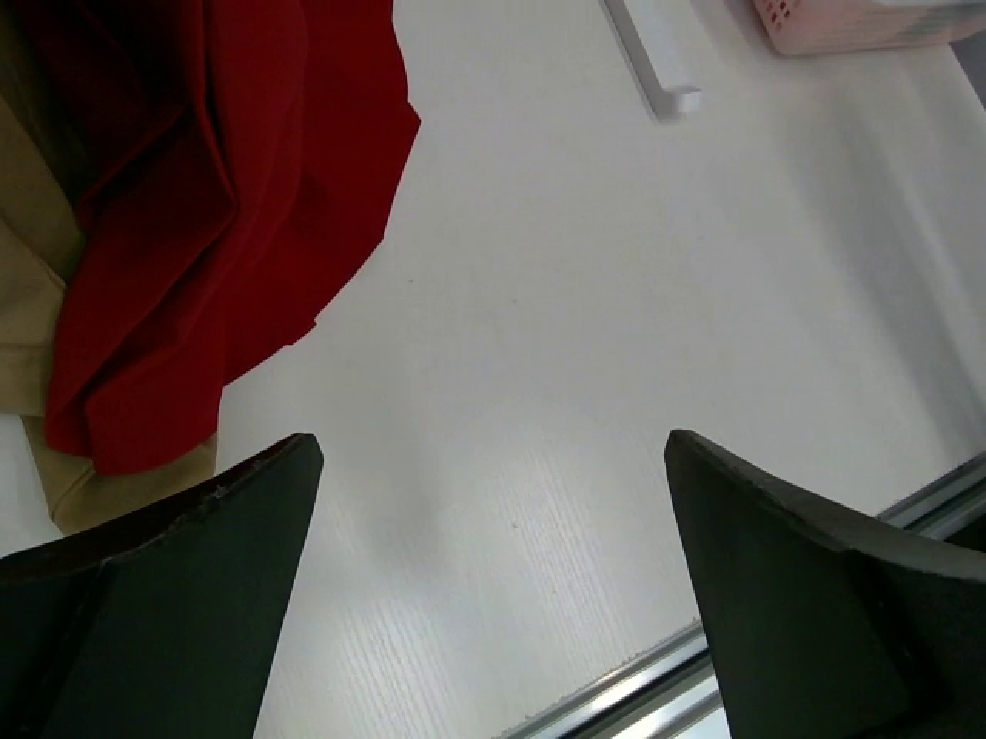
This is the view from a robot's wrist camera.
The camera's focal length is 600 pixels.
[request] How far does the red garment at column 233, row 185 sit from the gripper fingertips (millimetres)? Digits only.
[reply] 126
